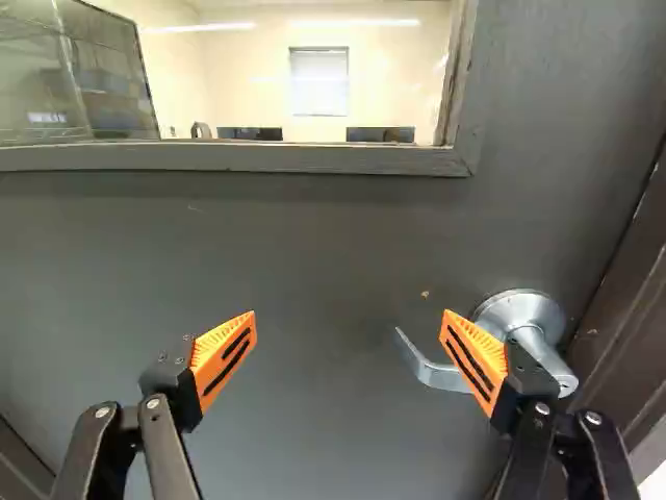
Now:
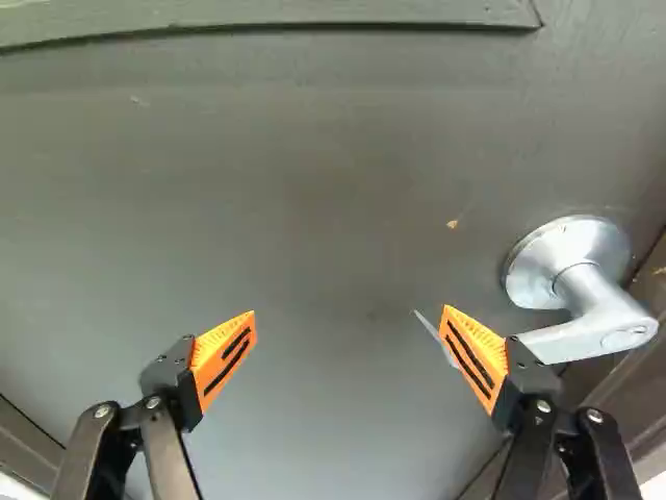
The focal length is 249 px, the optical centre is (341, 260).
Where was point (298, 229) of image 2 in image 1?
[308, 297]
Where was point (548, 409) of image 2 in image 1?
on the gripper
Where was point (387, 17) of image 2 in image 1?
[369, 171]
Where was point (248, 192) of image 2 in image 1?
[271, 270]
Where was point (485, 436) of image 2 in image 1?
[477, 474]
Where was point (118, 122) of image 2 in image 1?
[177, 222]
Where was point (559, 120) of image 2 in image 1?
[494, 227]
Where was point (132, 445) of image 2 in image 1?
on the gripper
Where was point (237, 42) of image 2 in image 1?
[269, 178]
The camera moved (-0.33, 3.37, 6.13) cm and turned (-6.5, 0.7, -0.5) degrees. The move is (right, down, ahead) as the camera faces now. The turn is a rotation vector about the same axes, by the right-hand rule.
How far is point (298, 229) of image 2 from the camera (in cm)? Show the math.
Match in image 1: (308, 297)
Lens distortion: small
With the camera's turn undone = (308, 297) rotated by (6.5, -0.7, 0.5) degrees = (305, 268)
Shift in y = 268 - 229 = 39 px
Pixels from centre = 268 - 260 = 8 px
Depth = (focal length × move down - pixels from centre × move ahead) / shift = (249 × 3.37 - 8 × 6.13) / 39 = (839.13 - 49.04) / 39 = 790.09 / 39 = 20.3 cm
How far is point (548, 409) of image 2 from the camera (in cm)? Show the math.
Match in image 1: it moves with the camera, so can't triangulate
Estimated depth ≈ 9.9 cm
